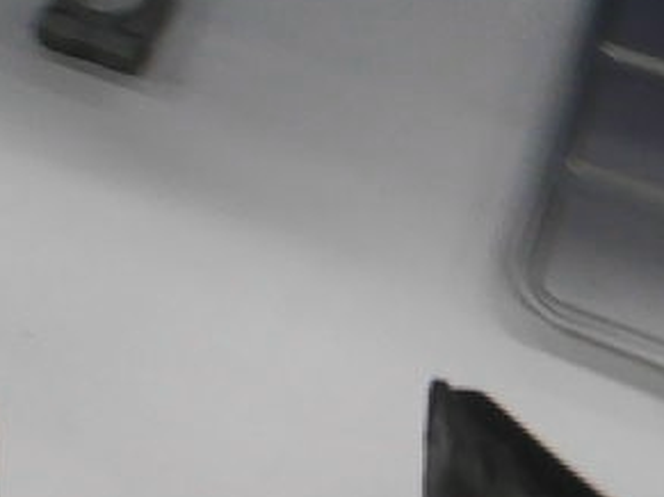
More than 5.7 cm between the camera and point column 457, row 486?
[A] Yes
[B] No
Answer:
[A] Yes
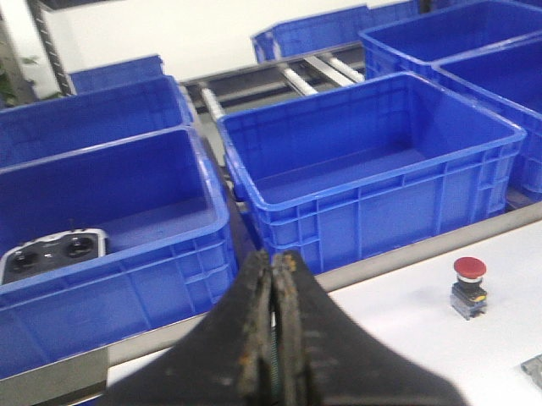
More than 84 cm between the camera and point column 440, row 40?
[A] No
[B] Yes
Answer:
[B] Yes
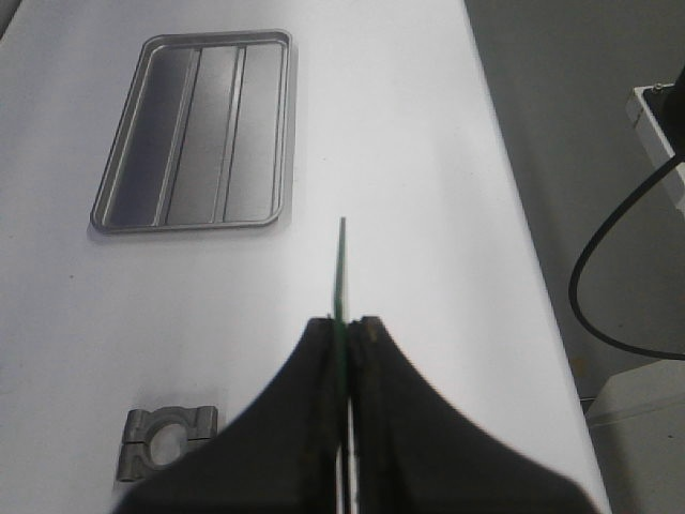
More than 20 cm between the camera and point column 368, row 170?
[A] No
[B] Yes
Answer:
[B] Yes
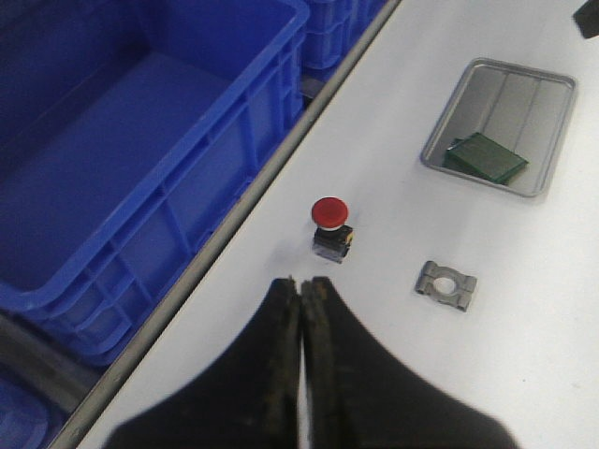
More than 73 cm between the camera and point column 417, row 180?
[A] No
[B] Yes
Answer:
[A] No
